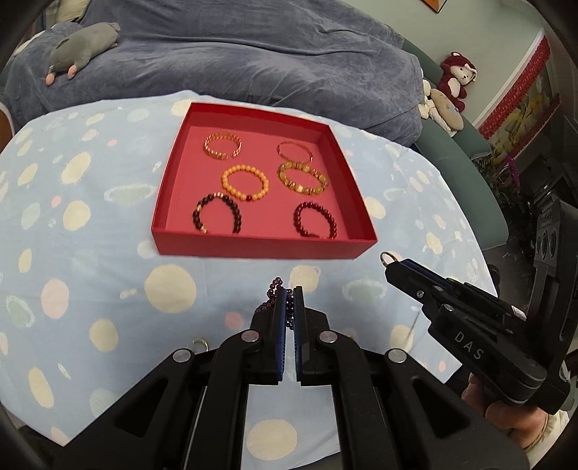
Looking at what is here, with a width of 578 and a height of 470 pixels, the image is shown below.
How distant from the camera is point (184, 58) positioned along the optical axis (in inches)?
22.66

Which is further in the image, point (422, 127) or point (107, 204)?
point (422, 127)

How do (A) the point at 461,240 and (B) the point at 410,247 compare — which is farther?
(A) the point at 461,240

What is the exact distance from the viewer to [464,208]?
82.9 cm

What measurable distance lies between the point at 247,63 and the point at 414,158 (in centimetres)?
70.6

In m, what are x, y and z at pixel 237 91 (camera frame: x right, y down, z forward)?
(-0.195, -0.542, 0.698)

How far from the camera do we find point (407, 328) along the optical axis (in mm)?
259

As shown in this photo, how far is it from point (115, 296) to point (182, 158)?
204mm

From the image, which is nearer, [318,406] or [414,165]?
[318,406]

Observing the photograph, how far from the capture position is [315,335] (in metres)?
0.082

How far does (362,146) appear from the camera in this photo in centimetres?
47.0

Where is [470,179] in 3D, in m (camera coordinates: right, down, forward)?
(1.024, -0.315, 0.917)

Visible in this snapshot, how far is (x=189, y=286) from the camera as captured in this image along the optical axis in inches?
7.91

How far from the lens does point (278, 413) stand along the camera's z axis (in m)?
0.163

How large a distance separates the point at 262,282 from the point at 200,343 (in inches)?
3.56

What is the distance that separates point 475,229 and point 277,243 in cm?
106.3

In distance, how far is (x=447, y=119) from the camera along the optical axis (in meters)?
1.288
